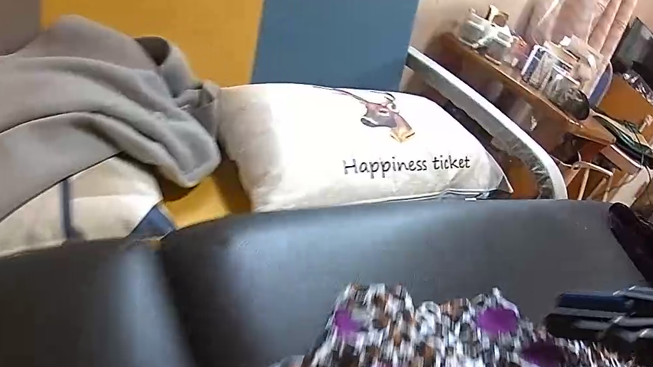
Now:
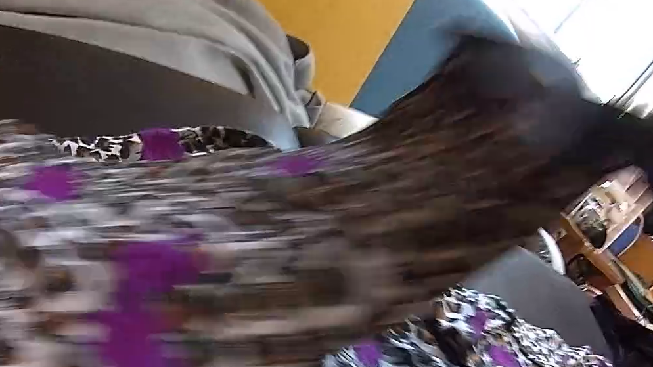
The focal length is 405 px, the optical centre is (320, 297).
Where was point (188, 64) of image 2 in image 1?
[26, 166]
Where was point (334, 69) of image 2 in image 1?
[216, 46]
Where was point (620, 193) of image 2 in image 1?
[583, 47]
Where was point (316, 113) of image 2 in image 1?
[213, 113]
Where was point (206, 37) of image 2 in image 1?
[36, 114]
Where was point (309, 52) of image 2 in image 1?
[171, 47]
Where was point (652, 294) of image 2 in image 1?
[644, 136]
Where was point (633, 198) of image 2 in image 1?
[599, 49]
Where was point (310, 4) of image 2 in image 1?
out of view
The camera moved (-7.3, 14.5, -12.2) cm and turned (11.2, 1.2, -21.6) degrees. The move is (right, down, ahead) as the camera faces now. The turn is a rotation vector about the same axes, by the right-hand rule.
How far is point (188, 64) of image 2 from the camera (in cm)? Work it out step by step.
Match in image 1: (26, 166)
Lens distortion: too large to triangulate
Estimated depth: about 47.5 cm
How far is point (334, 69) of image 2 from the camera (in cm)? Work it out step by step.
Match in image 1: (216, 46)
Lens distortion: too large to triangulate
Estimated depth: about 78.9 cm
